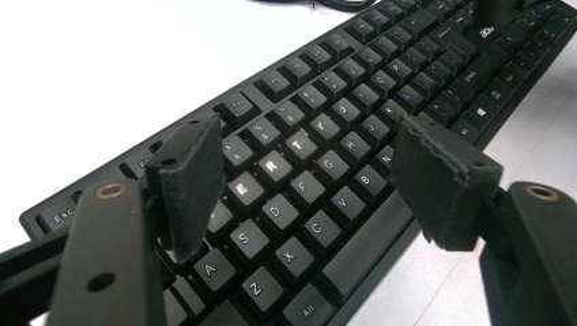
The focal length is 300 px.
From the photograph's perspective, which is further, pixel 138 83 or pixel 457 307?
pixel 138 83

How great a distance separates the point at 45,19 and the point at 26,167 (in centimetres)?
11.9

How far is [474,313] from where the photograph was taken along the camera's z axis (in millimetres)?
147

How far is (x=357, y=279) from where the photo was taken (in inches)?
5.15

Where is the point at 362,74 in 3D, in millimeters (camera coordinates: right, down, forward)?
(48, -56, 187)

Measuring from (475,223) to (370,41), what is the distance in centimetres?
17.0

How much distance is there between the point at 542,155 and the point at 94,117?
29.2cm

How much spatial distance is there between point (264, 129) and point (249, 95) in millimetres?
27

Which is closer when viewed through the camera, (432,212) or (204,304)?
(432,212)

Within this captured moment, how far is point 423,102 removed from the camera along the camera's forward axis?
0.19 meters

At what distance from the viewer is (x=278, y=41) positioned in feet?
0.73

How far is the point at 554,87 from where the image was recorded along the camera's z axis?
241mm

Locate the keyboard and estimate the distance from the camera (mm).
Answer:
(339, 116), 169 mm

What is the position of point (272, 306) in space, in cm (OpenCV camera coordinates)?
(-0.6, 5.9, 12.0)

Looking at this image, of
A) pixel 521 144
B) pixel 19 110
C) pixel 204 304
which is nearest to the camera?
pixel 204 304

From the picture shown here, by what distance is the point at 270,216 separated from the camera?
136mm

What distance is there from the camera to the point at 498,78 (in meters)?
0.21

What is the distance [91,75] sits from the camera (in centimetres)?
18.4
